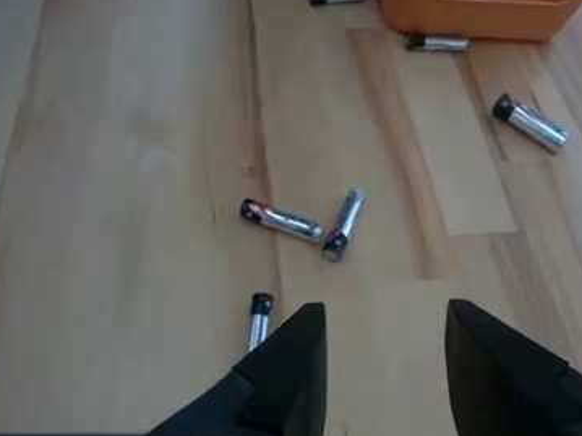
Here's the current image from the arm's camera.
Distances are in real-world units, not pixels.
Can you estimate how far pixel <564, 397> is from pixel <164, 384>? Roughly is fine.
In the real scene, pixel <164, 384> and pixel <564, 397> are separated by 19 centimeters, point to point.
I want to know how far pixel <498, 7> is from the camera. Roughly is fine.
The camera sees pixel <498, 7> at a depth of 35 centimeters.
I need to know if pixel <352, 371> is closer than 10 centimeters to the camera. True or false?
false
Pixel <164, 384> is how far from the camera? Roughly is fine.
From the viewpoint of this photo, pixel <164, 384> is 23 centimeters away.
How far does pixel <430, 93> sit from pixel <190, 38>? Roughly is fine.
The segment joining pixel <190, 38> and pixel <430, 93> has a length of 16 centimeters.
